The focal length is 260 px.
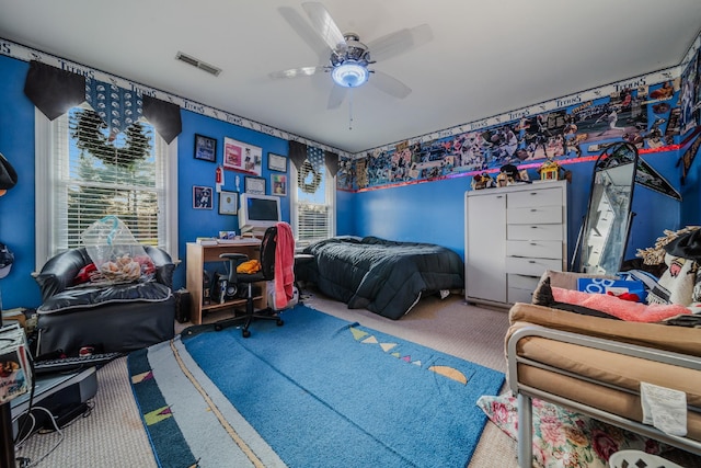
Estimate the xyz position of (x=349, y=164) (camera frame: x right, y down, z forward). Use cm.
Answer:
(-1, -137, 525)

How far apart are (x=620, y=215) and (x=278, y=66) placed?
3204 mm

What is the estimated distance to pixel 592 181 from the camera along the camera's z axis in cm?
263

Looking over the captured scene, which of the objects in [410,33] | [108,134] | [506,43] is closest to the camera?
[410,33]

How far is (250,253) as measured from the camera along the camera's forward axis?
10.8 feet

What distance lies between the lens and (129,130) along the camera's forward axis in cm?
275

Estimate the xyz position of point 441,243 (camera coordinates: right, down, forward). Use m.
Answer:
(1.42, 0.15, 4.11)

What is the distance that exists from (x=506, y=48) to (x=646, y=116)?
1.73 metres

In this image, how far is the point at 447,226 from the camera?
13.3 feet

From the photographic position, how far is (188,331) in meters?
2.41

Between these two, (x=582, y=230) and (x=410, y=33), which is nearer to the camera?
(x=410, y=33)

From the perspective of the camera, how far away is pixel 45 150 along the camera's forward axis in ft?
7.50

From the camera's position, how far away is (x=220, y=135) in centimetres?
338

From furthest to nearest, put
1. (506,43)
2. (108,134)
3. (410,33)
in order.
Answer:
1. (108,134)
2. (506,43)
3. (410,33)

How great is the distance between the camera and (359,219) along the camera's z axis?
524 centimetres

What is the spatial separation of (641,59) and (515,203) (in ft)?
5.07

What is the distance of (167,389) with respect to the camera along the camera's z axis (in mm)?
1575

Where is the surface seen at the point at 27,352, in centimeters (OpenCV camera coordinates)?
(-88, 32, 72)

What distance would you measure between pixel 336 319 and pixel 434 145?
3.06 metres

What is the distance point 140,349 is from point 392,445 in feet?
6.65

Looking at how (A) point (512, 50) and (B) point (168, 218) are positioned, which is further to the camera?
(B) point (168, 218)

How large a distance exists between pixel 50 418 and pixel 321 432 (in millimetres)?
1255

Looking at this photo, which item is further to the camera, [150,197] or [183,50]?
[150,197]
